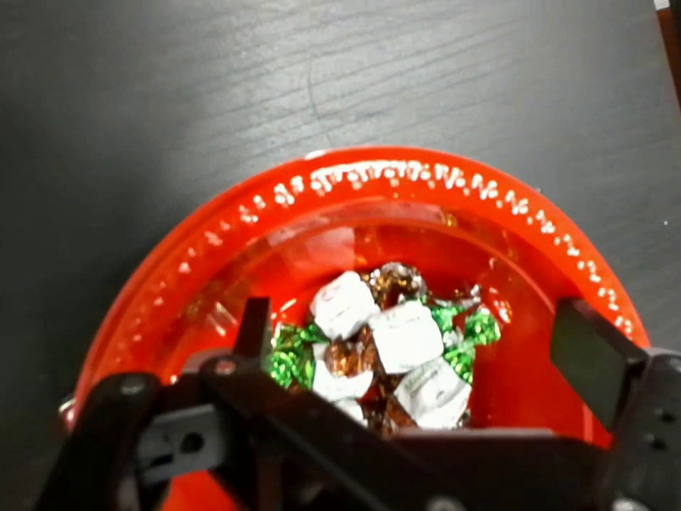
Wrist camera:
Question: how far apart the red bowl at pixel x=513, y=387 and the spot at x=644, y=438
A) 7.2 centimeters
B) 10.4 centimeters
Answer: B

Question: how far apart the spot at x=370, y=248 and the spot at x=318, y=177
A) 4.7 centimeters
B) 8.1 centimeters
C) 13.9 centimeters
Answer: A

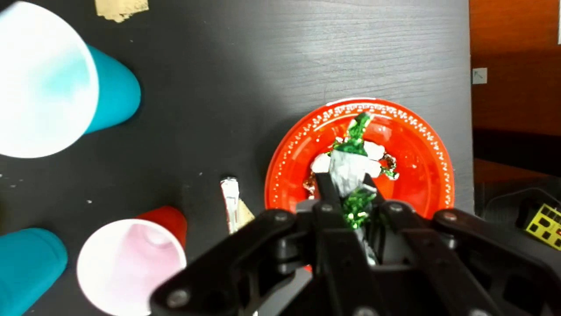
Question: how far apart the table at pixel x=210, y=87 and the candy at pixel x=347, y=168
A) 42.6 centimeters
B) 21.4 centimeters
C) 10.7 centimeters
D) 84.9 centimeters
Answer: B

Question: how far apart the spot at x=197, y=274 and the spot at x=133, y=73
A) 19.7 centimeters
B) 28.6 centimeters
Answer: B

